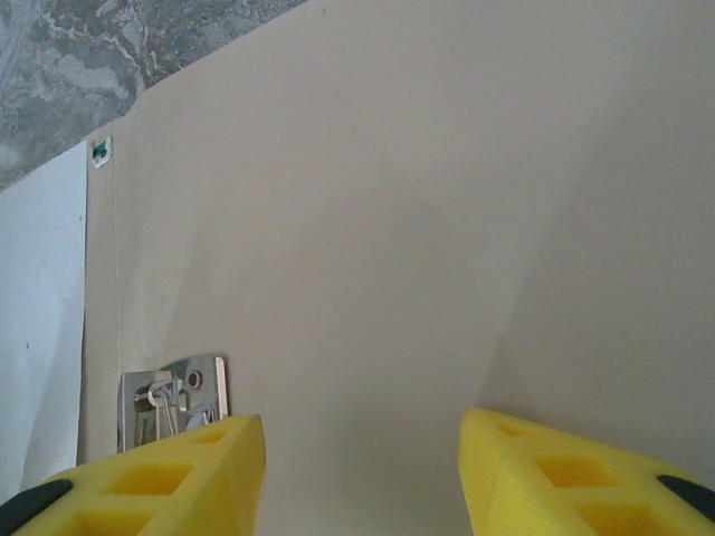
Let me check the distance from the spot at pixel <306, 208> to the spot at pixel <683, 317>. (Unit: inches) Digits only.
4
Judge whether the spot at pixel <306, 208> lies more than 2 inches away from the camera.
Yes
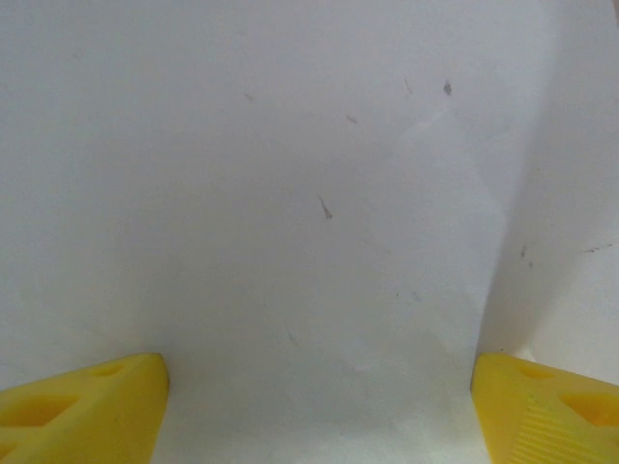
Let me check the distance from the spot at pixel <508, 300> to the spot at pixel <584, 406>. (Unit: inches) Digits only.
1
Judge whether the spot at pixel <508, 300> lies more than 3 inches away from the camera.
Yes
